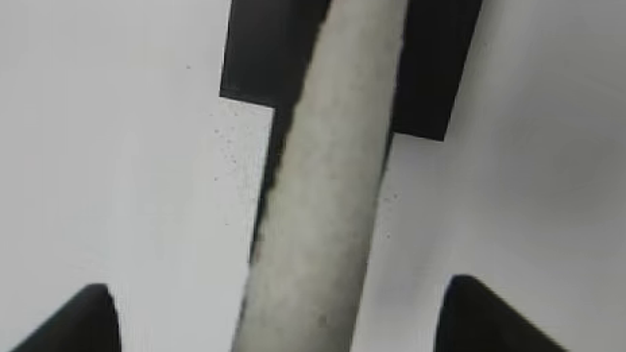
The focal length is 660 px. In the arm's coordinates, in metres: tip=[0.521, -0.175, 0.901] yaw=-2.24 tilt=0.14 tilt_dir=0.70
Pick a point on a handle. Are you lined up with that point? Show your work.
Handle: pixel (324, 207)
Going straight down, the gripper lands at: (279, 333)
Error right in the picture ≈ 0.008 m
Error up in the picture ≈ 0.035 m
Picture right, in the arm's axes = (cos(yaw), sin(yaw)) = (cos(-2.24), sin(-2.24)) = (-0.620, -0.784)
Picture up, in the arm's axes = (-sin(yaw), cos(yaw)) = (0.784, -0.620)
Move = error right × picture right + error up × picture up = 0.008 × (-0.620, -0.784) + 0.035 × (0.784, -0.620) = (0.022, -0.028) m
Target = tip + move = (0.521, -0.175) + (0.022, -0.028) = (0.543, -0.203) m
Length of the move = √(0.022² + (-0.028)²) = 0.036 m
Lined up (within 0.02 m)? 0.036 ≥ 0.02, so no
